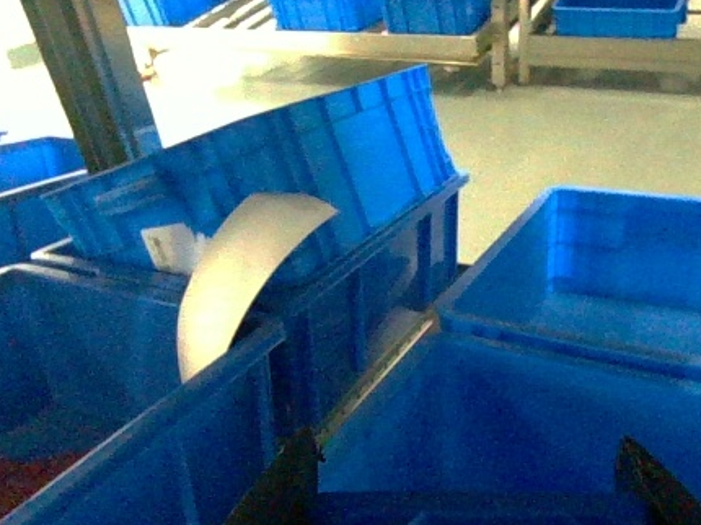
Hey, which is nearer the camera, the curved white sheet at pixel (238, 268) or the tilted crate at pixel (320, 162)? curved white sheet
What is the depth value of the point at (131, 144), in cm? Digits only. 98.7
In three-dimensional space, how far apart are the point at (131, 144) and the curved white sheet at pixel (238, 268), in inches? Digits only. 20.4
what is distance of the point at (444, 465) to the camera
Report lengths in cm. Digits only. 56.5
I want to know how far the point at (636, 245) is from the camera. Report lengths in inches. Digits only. 33.4
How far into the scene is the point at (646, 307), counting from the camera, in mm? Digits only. 856
